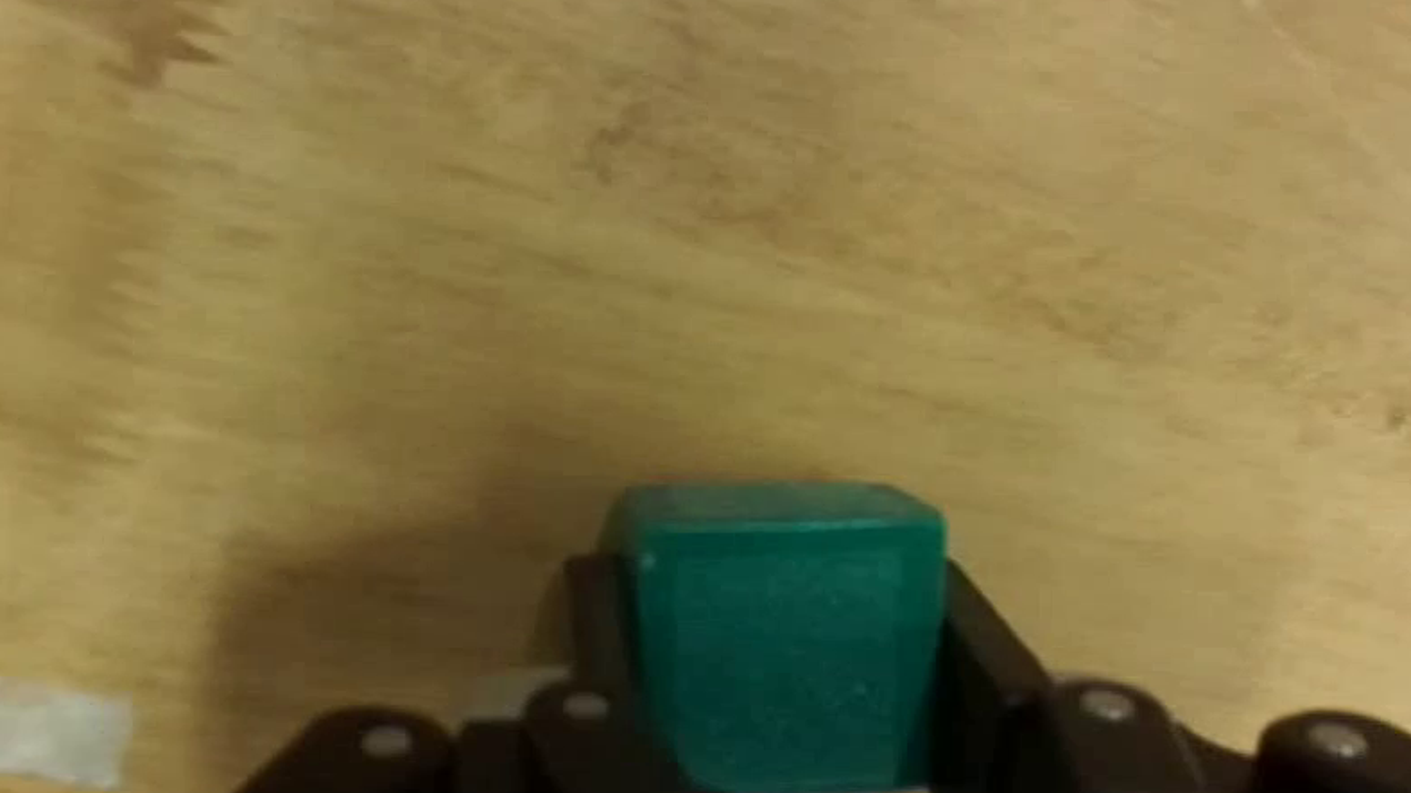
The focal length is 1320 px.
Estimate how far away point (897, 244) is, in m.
0.165
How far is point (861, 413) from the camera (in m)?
0.169
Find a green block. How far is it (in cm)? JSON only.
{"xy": [789, 655], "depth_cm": 14.7}
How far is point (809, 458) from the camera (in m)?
0.170
